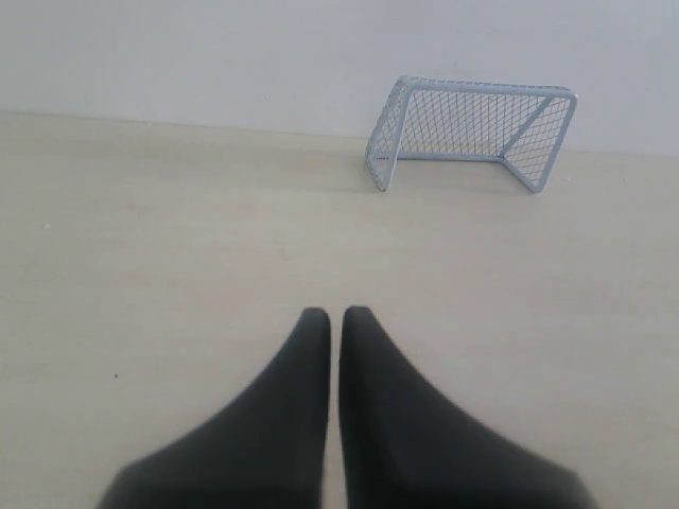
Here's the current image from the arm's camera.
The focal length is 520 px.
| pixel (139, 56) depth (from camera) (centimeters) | 63.2 |
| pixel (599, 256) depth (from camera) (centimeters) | 52.6 |
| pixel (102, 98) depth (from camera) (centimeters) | 65.6 |
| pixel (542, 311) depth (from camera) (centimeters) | 43.9 |
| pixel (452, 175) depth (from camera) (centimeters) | 65.1 |
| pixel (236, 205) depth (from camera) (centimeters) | 52.9 |
